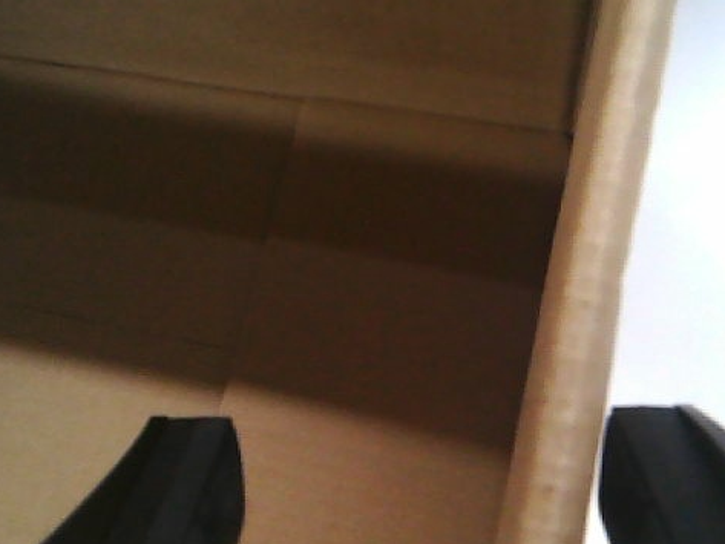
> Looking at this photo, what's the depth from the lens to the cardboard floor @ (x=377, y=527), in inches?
12.7 in
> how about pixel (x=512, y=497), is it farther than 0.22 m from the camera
nope
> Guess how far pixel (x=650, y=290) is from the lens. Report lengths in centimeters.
32.3 cm
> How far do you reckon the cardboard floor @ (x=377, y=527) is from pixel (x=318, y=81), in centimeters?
19.9 cm
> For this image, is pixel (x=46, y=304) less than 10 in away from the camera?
nope
